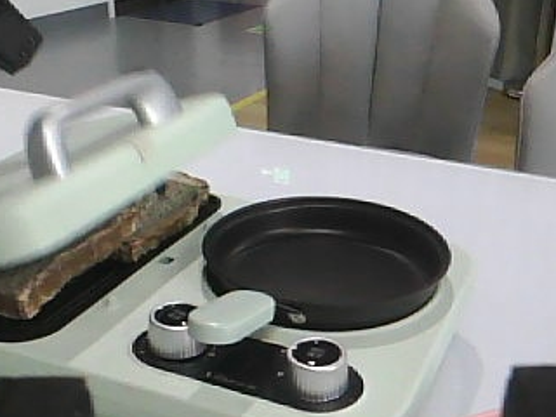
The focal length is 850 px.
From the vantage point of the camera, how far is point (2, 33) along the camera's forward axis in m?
0.455

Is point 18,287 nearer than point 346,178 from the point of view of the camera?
Yes

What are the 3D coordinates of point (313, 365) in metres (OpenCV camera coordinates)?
(0.018, 0.079, 0.432)

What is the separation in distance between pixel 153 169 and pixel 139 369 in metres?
0.128

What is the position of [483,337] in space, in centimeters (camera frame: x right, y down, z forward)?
(14.6, 9.2, 60.9)

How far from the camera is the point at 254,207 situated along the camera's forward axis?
0.620m

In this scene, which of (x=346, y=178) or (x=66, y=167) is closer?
(x=66, y=167)

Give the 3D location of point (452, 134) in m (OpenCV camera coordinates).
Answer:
(0.359, -0.152, 1.758)

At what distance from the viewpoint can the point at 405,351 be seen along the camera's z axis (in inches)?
18.89

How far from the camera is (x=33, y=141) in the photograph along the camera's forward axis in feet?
1.536

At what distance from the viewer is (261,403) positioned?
0.432 m

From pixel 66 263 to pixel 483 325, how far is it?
301mm

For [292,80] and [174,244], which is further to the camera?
[292,80]

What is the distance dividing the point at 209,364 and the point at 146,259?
0.139 m

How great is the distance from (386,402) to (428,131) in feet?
4.632

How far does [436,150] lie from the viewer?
179.8cm

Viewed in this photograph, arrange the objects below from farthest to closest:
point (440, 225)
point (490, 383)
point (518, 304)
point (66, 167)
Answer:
point (440, 225), point (518, 304), point (490, 383), point (66, 167)

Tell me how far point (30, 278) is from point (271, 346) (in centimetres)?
14.8

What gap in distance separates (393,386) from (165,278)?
0.578 feet

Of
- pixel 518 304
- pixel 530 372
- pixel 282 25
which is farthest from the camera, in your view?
pixel 282 25

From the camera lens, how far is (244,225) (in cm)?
60.6

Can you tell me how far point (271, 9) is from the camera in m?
1.756

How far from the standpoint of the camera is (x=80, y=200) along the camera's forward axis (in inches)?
18.68
